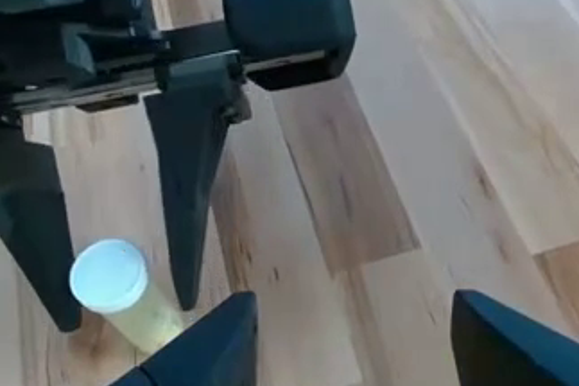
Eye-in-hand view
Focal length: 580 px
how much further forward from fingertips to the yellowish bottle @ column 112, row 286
~3.2in.
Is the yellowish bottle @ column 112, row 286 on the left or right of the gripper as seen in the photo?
Left.
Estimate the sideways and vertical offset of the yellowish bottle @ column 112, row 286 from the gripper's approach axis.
3.0in left; 1.4in down.
